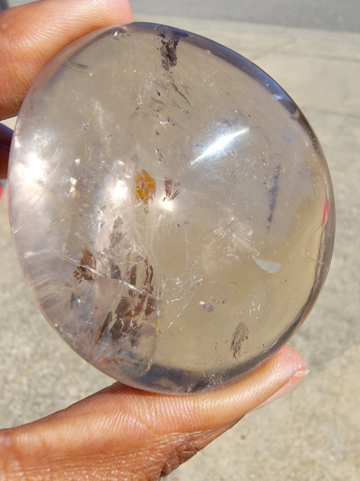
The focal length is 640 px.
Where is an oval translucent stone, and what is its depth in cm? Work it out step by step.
Position in the image: (167, 208)
Endpoints: (104, 29), (228, 381)
Apparent span = sqrt((228 - 104)**2 + (381 - 29)**2) = 373 px
Physical span ~ 6.6 cm
Distance from the camera = focal length * physical span / apparent span = 640 * 6.6 / 373 = 11.3 cm
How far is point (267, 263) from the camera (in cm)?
11.6
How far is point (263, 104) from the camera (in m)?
0.12
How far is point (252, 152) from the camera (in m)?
0.12
